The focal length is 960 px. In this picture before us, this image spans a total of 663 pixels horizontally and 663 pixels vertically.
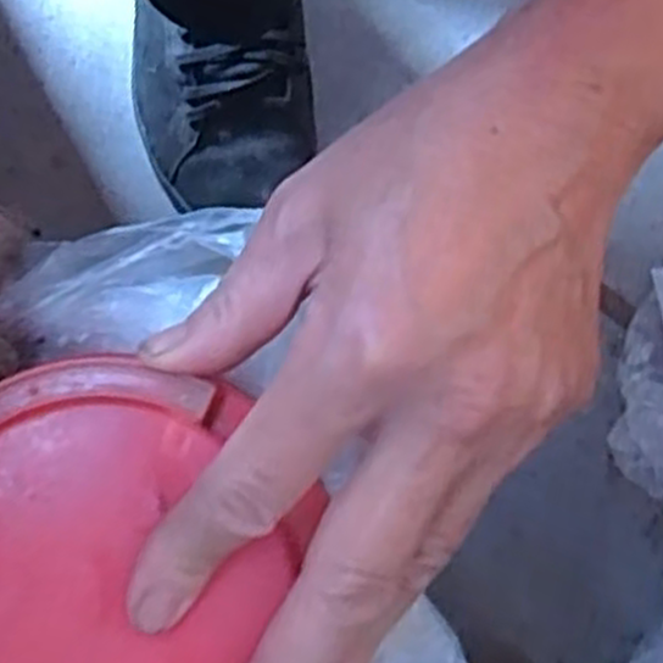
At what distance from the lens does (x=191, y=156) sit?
50.5 cm

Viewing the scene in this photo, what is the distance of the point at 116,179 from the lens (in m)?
0.54

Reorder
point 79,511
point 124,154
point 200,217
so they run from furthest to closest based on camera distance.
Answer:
1. point 124,154
2. point 200,217
3. point 79,511

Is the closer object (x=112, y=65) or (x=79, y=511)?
(x=79, y=511)

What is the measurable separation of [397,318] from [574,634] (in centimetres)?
38.9

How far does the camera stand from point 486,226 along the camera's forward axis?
0.21m

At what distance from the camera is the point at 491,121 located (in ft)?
0.71

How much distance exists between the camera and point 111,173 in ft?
1.77

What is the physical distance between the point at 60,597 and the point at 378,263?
11.1 centimetres

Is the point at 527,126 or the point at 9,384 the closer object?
the point at 527,126

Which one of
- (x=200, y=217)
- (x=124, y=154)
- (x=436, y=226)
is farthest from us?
(x=124, y=154)

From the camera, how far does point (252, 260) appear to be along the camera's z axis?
23.8cm

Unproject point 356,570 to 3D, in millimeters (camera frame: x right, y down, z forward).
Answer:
(5, 50, 217)

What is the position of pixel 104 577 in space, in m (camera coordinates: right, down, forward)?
(-0.054, 0.057, 0.239)

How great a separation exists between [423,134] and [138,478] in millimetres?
109

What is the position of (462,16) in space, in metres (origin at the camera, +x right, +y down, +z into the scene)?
(0.079, -0.190, 0.559)

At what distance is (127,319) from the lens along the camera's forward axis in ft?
0.86

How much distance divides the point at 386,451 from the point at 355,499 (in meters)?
0.01

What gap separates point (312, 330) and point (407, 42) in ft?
1.28

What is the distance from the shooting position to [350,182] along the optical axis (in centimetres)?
22.1

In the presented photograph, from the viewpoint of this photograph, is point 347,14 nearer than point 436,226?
No

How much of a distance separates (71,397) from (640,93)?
0.520 ft

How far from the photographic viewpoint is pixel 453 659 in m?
0.27
